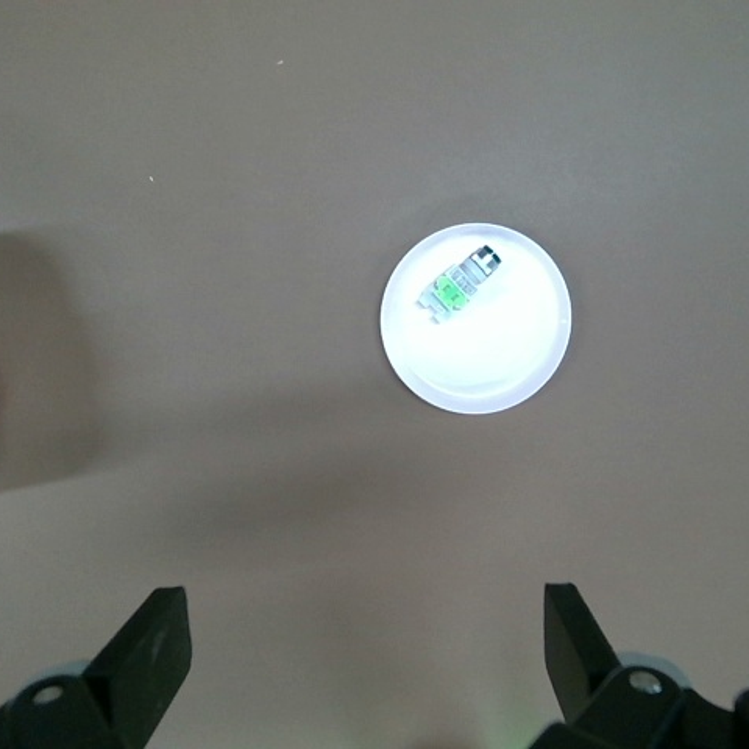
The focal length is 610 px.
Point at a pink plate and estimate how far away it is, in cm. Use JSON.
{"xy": [511, 367], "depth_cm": 60.6}
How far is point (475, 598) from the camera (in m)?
0.648
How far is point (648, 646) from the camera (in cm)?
65.4
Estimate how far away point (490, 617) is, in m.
0.652
